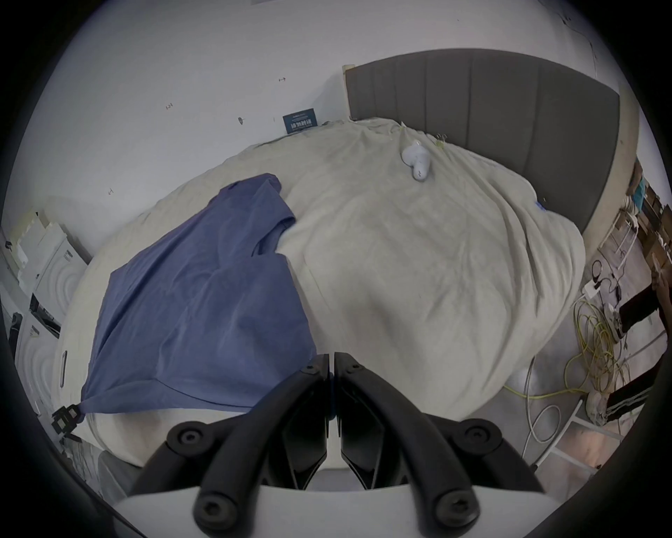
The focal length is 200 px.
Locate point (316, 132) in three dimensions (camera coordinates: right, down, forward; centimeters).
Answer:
(-8.5, -59.7, 73.2)

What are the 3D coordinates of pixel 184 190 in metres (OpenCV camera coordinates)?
(-0.679, -0.352, 0.674)

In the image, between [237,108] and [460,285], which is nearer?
[460,285]

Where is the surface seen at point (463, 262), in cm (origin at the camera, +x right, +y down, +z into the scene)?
(16.2, -0.9, 22.0)

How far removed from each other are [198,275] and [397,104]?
2.433 ft

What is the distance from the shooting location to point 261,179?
1.308 feet

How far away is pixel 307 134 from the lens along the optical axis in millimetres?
752

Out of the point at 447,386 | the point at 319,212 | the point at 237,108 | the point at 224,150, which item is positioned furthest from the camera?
the point at 224,150

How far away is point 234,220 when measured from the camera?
33.6 centimetres

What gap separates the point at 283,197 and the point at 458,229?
1.066ft

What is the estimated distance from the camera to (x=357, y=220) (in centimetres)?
29.8

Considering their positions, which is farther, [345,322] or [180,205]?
[180,205]

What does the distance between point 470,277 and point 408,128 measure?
51.9cm

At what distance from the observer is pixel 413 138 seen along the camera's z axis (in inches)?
17.30

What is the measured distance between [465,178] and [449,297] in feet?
0.91

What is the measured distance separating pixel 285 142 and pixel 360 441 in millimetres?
945

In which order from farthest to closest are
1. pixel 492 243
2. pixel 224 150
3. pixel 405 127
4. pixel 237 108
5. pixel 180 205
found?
pixel 224 150
pixel 237 108
pixel 180 205
pixel 405 127
pixel 492 243

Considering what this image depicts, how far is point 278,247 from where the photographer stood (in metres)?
0.29

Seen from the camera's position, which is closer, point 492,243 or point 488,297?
point 488,297

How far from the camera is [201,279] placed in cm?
26.1

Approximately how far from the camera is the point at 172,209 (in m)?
0.55

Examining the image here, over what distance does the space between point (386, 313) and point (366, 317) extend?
2.2 centimetres

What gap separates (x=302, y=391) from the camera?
70mm
